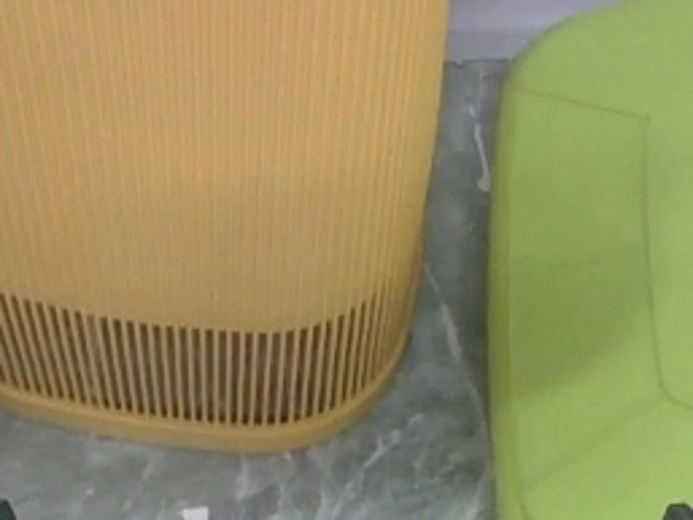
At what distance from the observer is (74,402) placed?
0.550 meters

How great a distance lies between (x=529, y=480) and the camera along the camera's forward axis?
1.554 feet

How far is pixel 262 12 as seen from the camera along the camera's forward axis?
34.9 cm

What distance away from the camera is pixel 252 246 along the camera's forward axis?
0.438 meters

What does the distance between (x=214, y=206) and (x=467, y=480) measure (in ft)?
0.729

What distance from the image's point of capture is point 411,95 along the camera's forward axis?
391 millimetres

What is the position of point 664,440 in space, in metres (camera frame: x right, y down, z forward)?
(0.126, 0.072, 0.453)

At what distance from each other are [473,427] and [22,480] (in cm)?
22.1

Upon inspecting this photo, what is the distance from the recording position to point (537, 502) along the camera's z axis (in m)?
0.467

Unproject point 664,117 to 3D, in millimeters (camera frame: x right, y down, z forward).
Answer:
(148, -65, 544)

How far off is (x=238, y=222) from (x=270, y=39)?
89 millimetres

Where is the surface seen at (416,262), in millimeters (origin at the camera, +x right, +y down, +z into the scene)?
(31, 2, 501)

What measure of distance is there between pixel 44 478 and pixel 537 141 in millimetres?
284

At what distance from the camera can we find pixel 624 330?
488 millimetres

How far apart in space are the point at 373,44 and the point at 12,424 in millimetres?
302

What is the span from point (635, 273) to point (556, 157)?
79 millimetres

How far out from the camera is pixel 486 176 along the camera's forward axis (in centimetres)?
65.9

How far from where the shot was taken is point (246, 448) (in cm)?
55.9
